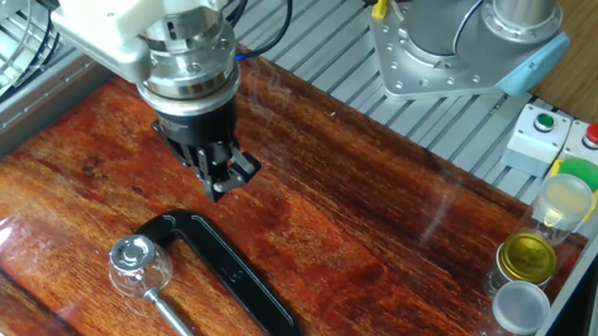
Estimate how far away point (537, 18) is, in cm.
79.7
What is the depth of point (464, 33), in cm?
90.2
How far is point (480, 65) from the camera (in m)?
0.906
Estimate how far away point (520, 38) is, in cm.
82.5
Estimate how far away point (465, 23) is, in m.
0.896
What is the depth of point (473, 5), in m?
0.891
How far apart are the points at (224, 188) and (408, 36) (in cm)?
56.8
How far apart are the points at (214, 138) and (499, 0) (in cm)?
49.5
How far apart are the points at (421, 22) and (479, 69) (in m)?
0.128
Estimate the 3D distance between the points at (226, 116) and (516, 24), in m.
0.494
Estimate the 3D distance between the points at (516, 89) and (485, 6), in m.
0.129
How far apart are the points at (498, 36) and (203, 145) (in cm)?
50.0
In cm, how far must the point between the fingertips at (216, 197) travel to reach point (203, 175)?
4.5
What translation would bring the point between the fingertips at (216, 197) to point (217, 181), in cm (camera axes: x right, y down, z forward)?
0.9, -1.3, -4.5
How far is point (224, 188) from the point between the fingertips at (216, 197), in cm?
6.0
